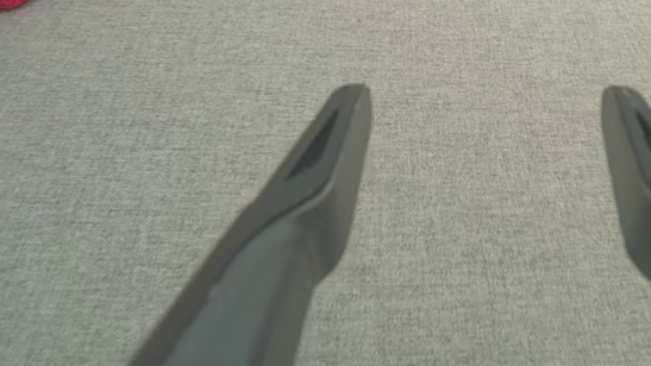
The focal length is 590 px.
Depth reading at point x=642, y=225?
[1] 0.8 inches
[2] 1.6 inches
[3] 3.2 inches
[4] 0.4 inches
[3]
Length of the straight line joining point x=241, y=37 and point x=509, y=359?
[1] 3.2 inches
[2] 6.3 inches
[2]
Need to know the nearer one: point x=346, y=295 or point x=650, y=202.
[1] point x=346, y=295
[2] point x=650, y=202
[2]
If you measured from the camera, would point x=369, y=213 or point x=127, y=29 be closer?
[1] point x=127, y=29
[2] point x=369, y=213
[2]
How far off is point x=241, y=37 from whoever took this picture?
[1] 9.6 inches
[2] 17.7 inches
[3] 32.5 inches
[1]
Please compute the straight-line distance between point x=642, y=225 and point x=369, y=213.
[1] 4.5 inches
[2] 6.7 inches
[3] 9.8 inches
[1]
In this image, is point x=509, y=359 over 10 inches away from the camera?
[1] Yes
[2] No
[2]
